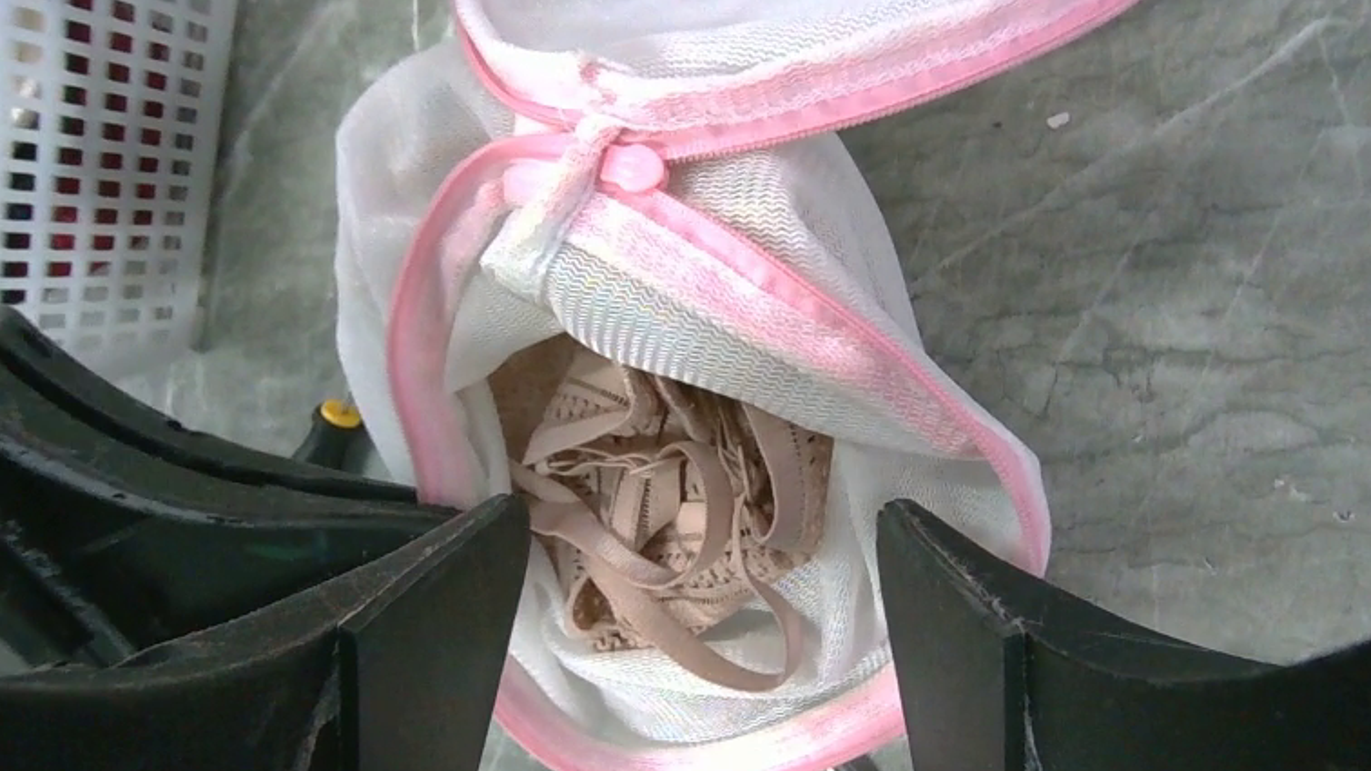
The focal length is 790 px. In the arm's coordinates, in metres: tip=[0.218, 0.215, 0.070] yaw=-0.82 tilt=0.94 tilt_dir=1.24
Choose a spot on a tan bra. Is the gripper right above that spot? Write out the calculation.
Tan bra: pixel (668, 476)
Going straight down, the gripper lands at: (768, 497)
Offset right in the picture ≈ -0.029 m
Offset up in the picture ≈ 0.001 m
Picture right, in the arm's axes = (cos(yaw), sin(yaw)) = (cos(-0.82), sin(-0.82)) = (0.682, -0.731)
Picture up, in the arm's axes = (-sin(yaw), cos(yaw)) = (0.731, 0.682)
Move = offset right × picture right + offset up × picture up = -0.029 × (0.682, -0.731) + 0.001 × (0.731, 0.682) = (-0.019, 0.022) m
New position = tip + move = (0.218, 0.215) + (-0.019, 0.022) = (0.199, 0.237) m
Distance to move = √((-0.019)² + 0.022²) = 0.029 m
Lined up (within 0.02 m)? 0.029 ≥ 0.02, so no
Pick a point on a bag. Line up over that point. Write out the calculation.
Bag: pixel (608, 202)
Going straight down, the gripper lands at: (768, 497)
Offset right in the picture ≈ -0.007 m
Offset up in the picture ≈ 0.056 m
Picture right, in the arm's axes = (cos(yaw), sin(yaw)) = (cos(-0.82), sin(-0.82)) = (0.682, -0.731)
Picture up, in the arm's axes = (-sin(yaw), cos(yaw)) = (0.731, 0.682)
Move = offset right × picture right + offset up × picture up = -0.007 × (0.682, -0.731) + 0.056 × (0.731, 0.682) = (0.036, 0.043) m
New position = tip + move = (0.218, 0.215) + (0.036, 0.043) = (0.254, 0.258) m
Distance to move = √(0.036² + 0.043²) = 0.056 m
Lined up to begin with (within 0.02 m)? 0.056 ≥ 0.02, so no
